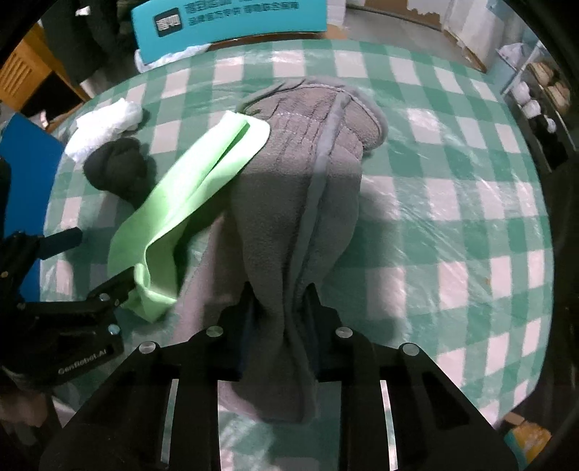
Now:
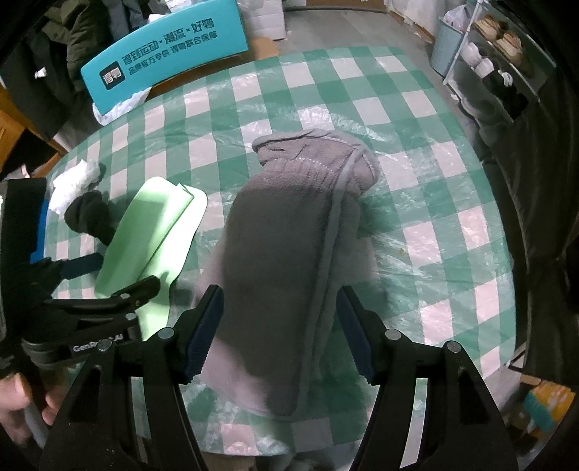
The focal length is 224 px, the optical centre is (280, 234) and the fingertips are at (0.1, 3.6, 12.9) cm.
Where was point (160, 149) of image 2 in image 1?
[232, 104]
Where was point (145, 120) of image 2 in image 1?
[215, 68]
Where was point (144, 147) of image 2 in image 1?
[209, 99]
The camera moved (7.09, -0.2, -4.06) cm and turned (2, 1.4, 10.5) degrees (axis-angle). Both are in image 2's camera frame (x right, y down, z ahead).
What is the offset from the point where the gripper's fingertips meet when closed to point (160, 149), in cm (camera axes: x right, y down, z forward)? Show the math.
Match in image 1: (232, 104)
Lens distortion: too large to triangulate
Depth ≈ 21.6 cm
Right of the camera ≈ -13.7 cm
Down from the camera ≈ -9.8 cm
Offset = (right, down, depth) − fingertips = (-13.7, -9.8, 21.6) − (0.1, 3.6, 12.9) = (-13.8, -13.4, 8.7) cm
Between the fingers? no
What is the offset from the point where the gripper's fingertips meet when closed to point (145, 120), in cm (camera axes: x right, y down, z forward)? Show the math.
Match in image 1: (215, 68)
Lens distortion: too large to triangulate
Depth ≈ 21.9 cm
Right of the camera ≈ -17.1 cm
Down from the camera ≈ -14.5 cm
Offset = (right, down, depth) − fingertips = (-17.1, -14.5, 21.9) − (0.1, 3.6, 12.9) = (-17.2, -18.1, 9.0) cm
Between the fingers? no
